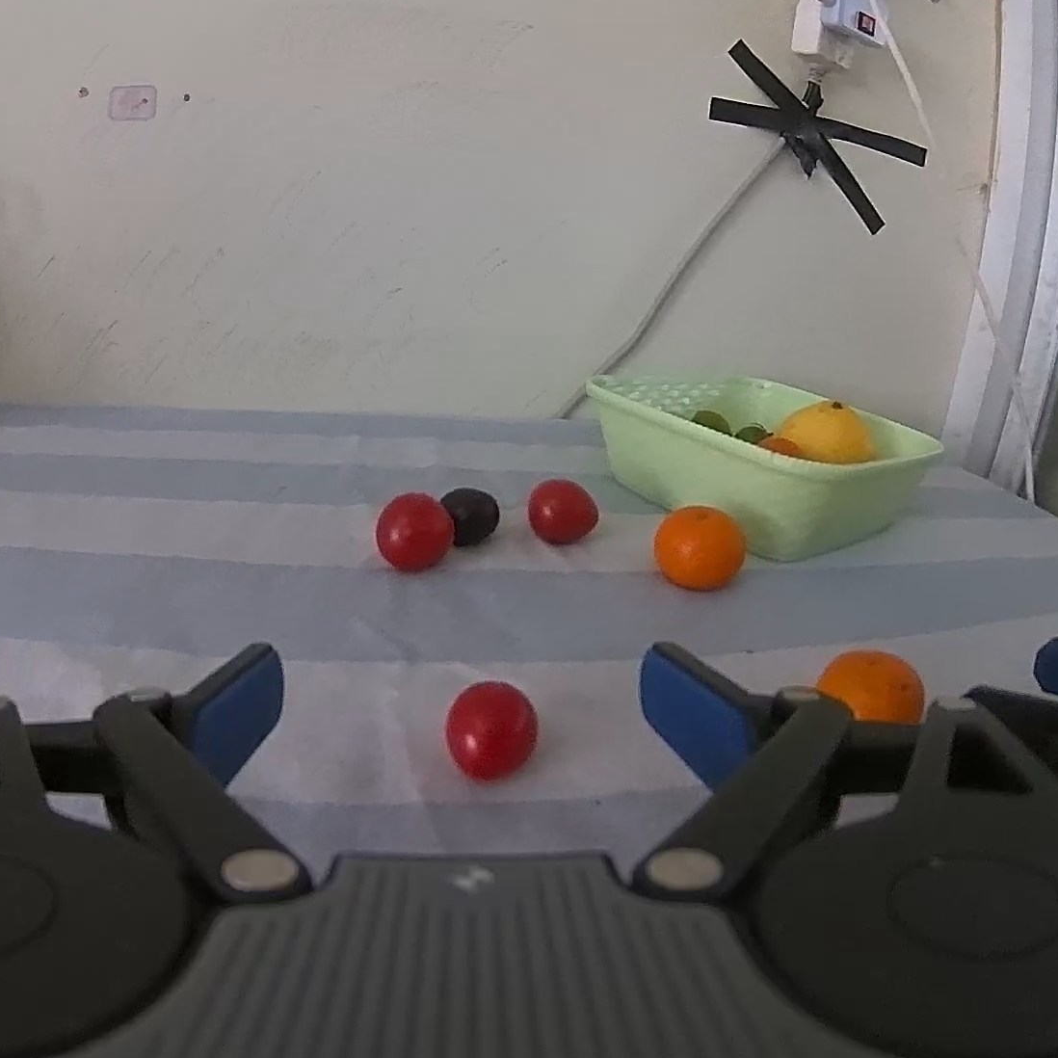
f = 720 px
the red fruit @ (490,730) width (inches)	1.0
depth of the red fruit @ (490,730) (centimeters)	17.2
